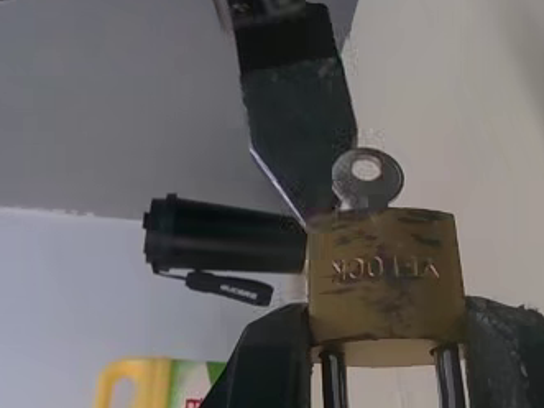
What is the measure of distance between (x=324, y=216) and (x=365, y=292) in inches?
0.62

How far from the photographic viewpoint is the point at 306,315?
96mm

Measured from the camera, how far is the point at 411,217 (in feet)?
0.327

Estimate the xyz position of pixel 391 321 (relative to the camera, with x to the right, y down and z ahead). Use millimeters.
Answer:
(17, 17, 91)

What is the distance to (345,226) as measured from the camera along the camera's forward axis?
10.0 centimetres

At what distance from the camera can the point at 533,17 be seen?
0.281 m

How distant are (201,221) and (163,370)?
17.1cm

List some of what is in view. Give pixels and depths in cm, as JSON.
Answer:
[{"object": "padlock", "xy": [385, 285], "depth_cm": 9.3}]

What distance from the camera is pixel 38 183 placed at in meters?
0.917

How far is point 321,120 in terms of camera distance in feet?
0.475

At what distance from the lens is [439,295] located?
92 millimetres

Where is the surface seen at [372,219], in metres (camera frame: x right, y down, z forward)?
(0.015, 0.003, 0.100)

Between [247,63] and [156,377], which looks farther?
[156,377]

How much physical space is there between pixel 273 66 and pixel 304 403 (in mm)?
96

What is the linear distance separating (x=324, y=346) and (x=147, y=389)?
653mm

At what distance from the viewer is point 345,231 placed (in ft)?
0.326

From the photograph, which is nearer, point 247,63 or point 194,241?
point 247,63
